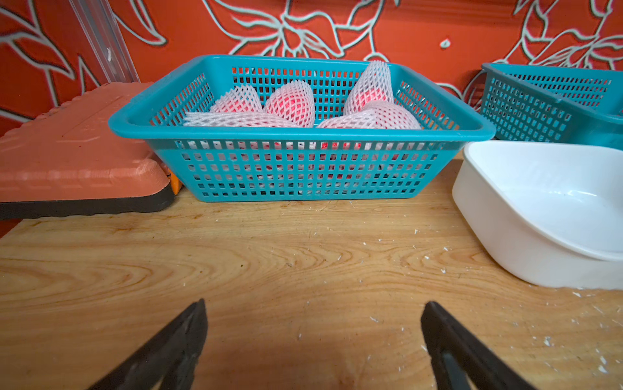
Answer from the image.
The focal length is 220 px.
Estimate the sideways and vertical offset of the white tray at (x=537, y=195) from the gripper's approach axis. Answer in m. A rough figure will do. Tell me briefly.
Move 0.29 m to the right and 0.05 m down.
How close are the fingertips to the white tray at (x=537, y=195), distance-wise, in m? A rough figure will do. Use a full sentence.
The white tray is located 0.34 m from the end effector's fingertips.
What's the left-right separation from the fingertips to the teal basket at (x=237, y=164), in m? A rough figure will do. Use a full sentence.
With respect to the gripper tips, the lateral displacement of the teal basket at (x=237, y=164) is 0.08 m to the left.
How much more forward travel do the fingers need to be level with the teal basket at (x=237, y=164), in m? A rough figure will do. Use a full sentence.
The approach depth from the fingertips to the teal basket at (x=237, y=164) is about 0.14 m.
